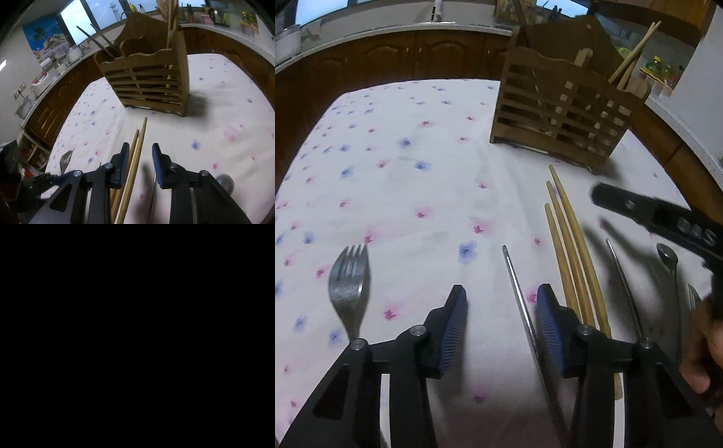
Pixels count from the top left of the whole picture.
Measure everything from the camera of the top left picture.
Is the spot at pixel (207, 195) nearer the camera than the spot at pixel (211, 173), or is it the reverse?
spot at pixel (207, 195)
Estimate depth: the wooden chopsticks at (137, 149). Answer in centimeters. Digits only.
15.9
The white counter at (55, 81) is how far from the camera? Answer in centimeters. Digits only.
78.6
